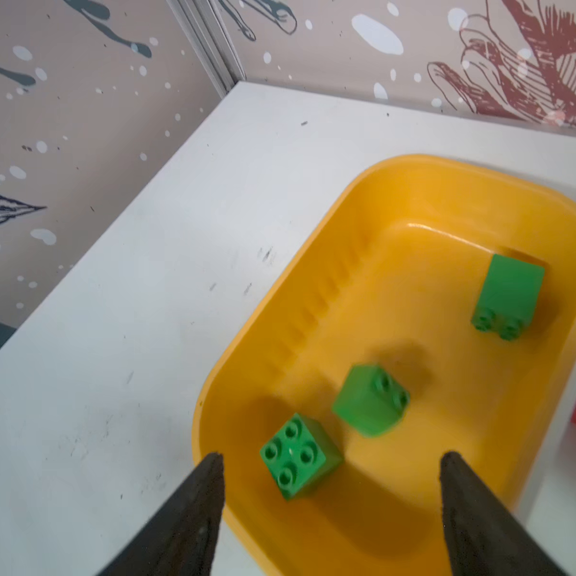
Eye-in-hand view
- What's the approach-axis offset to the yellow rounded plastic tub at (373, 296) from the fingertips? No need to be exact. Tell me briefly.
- About 17 centimeters, forward only.
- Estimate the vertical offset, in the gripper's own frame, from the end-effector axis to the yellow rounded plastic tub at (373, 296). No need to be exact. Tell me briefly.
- It's 4 centimeters down.
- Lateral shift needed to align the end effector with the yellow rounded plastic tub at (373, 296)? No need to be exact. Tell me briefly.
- Estimate: 4 centimeters right.
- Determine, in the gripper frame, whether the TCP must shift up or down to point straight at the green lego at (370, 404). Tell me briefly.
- Move down.
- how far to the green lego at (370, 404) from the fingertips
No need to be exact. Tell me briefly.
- It's 9 centimeters.
